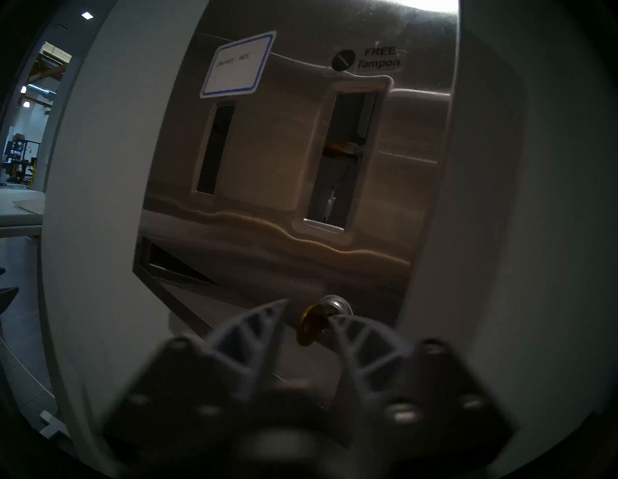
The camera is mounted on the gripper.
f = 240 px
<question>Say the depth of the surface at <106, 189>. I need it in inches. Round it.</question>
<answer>13 inches.</answer>
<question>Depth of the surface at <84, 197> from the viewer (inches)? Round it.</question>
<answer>13 inches.</answer>
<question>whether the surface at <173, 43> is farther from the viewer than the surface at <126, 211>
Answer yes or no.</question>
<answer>No.</answer>
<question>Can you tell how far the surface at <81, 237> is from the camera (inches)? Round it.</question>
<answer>14 inches.</answer>
